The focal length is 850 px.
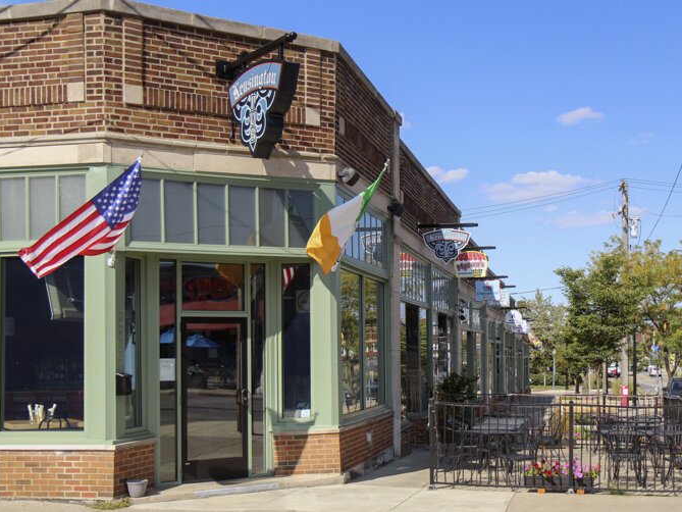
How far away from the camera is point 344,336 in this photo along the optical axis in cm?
1217

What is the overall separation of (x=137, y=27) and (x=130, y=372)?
168 inches

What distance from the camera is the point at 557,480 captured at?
10982 millimetres

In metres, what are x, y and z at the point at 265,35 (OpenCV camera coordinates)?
(-1.00, -2.94, 11.36)

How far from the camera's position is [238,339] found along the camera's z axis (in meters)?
11.4

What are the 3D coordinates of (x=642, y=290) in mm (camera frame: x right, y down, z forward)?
(10677, 1208, 30118)

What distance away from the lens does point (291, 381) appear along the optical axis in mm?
11512

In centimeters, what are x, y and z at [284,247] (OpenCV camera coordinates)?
(-74, -11, 1132)

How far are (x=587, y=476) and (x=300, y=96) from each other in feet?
20.7

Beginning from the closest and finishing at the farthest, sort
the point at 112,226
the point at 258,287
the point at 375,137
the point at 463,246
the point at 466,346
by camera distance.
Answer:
the point at 112,226 → the point at 258,287 → the point at 375,137 → the point at 463,246 → the point at 466,346

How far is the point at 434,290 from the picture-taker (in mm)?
19518

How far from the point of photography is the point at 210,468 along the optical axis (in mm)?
11082

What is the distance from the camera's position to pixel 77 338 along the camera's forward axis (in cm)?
1030

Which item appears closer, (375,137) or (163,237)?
(163,237)

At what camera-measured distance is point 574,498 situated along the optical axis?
34.3 ft

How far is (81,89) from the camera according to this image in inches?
407

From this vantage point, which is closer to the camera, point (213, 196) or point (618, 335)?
point (213, 196)

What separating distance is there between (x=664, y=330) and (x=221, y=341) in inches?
992

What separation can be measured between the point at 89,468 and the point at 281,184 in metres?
4.29

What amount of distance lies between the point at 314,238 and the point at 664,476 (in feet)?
18.4

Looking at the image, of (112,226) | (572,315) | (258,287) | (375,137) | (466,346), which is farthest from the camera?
(572,315)

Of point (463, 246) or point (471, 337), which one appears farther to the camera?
point (471, 337)

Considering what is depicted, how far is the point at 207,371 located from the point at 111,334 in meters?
1.50
